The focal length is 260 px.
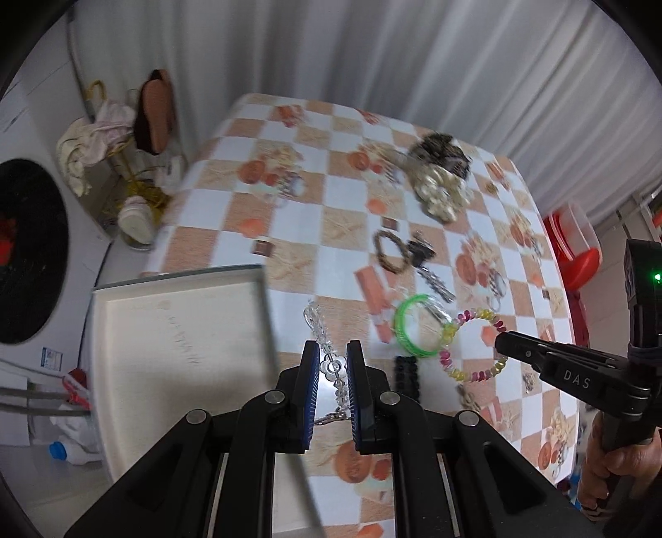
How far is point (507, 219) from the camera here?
43.4 centimetres

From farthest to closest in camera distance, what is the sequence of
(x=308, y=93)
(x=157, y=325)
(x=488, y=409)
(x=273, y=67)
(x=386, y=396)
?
(x=308, y=93)
(x=273, y=67)
(x=488, y=409)
(x=157, y=325)
(x=386, y=396)

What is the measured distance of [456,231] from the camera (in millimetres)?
380

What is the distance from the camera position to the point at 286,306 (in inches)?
10.86

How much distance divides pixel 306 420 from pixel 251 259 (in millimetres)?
246

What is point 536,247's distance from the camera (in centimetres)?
42.2

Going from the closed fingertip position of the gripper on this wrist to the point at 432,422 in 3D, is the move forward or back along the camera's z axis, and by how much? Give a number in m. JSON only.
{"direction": "back", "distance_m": 0.066}

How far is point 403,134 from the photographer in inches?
18.69

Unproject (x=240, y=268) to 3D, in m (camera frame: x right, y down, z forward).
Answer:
(-0.094, -0.014, 0.244)

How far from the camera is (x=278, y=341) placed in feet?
0.850

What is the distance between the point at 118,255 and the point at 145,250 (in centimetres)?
14.7

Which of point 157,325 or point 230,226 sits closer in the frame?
point 157,325

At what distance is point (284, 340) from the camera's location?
0.855 ft

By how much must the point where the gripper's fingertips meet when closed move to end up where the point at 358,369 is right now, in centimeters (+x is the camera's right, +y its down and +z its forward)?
(1.0, -0.1, -3.5)

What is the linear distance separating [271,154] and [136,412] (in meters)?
0.404

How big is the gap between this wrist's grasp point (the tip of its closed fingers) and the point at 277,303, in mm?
157

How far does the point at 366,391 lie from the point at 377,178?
379 mm

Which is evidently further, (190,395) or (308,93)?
(308,93)

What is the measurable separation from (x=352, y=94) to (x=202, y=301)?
0.705 meters

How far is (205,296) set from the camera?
0.252m

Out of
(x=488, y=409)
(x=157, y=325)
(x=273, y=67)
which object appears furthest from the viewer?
(x=273, y=67)

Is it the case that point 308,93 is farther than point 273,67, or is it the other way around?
point 308,93

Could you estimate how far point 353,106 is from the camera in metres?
0.637

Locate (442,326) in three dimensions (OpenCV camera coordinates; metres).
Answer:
(0.139, 0.057, 0.304)

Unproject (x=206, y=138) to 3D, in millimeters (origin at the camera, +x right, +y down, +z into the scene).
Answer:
(-435, -494, 692)

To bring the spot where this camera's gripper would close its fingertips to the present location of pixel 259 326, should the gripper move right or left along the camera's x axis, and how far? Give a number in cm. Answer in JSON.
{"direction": "left", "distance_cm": 7.7}

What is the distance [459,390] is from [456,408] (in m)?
0.024
